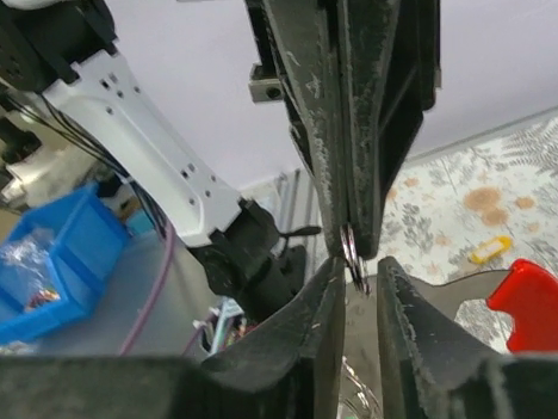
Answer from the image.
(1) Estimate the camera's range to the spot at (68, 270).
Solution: About 82.3 cm
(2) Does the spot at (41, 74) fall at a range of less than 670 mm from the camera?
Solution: Yes
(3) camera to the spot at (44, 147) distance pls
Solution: About 143.3 cm
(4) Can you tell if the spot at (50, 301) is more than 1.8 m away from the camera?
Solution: No
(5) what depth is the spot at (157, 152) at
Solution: About 49.8 cm
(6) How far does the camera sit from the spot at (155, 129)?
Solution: About 49.9 cm
